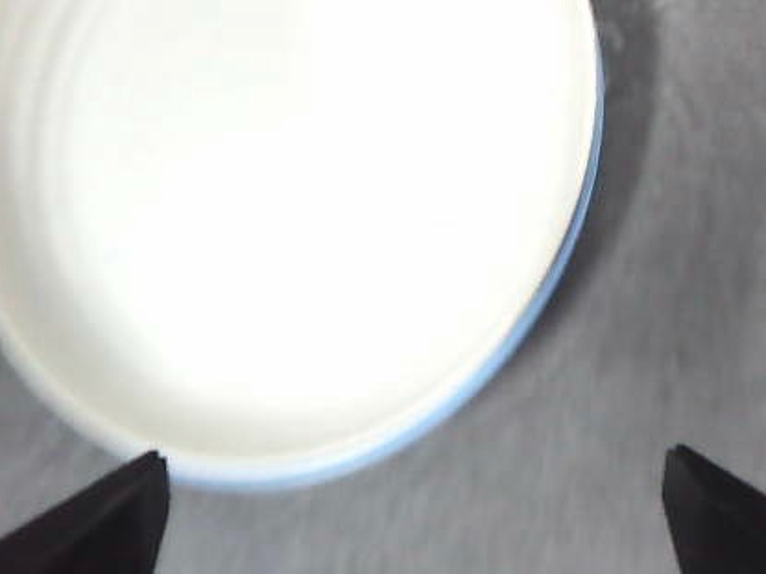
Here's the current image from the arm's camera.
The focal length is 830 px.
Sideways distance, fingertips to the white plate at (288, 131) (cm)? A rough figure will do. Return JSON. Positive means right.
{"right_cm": -4}
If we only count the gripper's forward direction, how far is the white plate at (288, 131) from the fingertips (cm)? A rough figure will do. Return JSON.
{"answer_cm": 16}
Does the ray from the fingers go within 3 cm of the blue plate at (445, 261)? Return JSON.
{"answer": true}
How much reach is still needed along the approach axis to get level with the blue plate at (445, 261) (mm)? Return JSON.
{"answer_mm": 124}
